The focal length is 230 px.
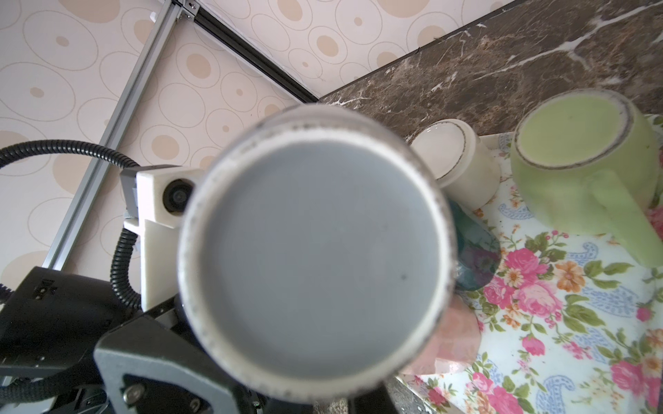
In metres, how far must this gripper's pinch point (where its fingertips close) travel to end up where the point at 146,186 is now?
0.122

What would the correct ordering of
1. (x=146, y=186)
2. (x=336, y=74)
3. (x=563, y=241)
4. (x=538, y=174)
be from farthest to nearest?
1. (x=336, y=74)
2. (x=563, y=241)
3. (x=538, y=174)
4. (x=146, y=186)

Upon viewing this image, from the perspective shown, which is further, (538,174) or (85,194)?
(85,194)

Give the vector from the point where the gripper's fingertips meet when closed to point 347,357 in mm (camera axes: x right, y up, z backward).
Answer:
(5, 15, 37)

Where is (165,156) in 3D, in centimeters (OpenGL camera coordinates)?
(-42.5, 11.8, -59.4)

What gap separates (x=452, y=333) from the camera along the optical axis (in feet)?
0.683

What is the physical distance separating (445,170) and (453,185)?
1.6 cm

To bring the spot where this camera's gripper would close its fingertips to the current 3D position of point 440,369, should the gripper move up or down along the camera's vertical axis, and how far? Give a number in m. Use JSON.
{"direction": "down", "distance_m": 0.091}

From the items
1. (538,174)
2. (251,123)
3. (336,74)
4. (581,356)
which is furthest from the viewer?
(251,123)

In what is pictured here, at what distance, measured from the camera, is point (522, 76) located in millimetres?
292

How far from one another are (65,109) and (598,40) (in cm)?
87.6

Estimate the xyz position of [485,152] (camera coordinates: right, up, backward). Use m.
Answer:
(0.163, 0.053, -0.245)

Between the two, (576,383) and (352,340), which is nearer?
(352,340)

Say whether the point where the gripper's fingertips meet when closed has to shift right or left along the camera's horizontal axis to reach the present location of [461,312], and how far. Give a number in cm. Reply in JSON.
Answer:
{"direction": "right", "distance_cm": 13.2}

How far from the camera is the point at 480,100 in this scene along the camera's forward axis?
1.066ft

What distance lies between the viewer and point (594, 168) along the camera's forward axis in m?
0.143

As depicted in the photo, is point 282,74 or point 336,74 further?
point 282,74

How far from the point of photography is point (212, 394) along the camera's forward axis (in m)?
0.085

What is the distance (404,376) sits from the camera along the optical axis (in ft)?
0.906

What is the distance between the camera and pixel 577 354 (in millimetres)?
188

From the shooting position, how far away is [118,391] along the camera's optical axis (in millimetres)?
102

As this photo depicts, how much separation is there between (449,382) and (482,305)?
85mm

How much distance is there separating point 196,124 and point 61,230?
1.155 feet

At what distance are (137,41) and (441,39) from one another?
2.205 ft

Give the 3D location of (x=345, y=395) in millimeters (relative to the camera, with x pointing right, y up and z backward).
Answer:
(3, -42, -54)

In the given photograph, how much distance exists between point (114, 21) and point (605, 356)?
0.921 meters

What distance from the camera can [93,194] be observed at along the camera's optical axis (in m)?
0.505
